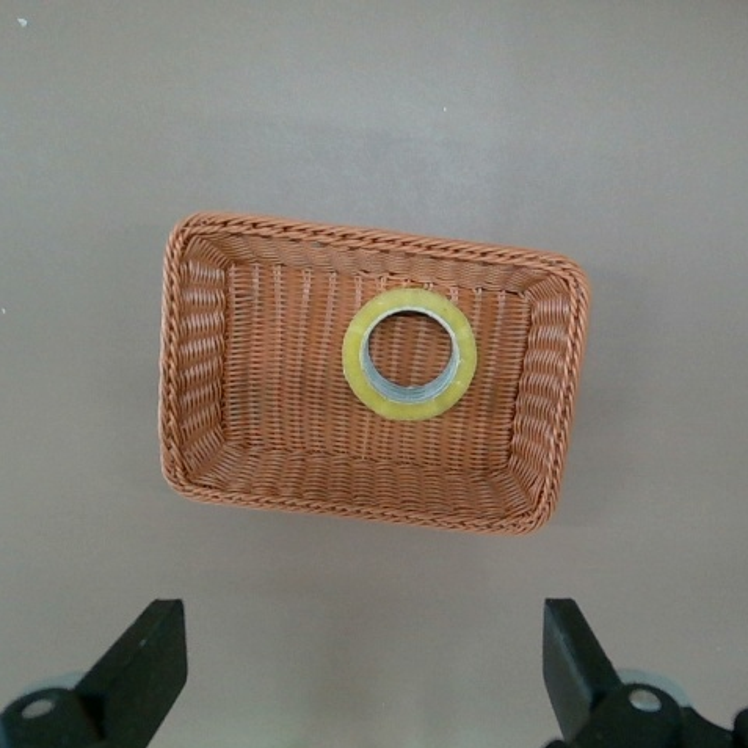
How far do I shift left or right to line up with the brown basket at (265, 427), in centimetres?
12.1 centimetres left
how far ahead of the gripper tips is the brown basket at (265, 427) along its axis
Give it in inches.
About 16.0 inches
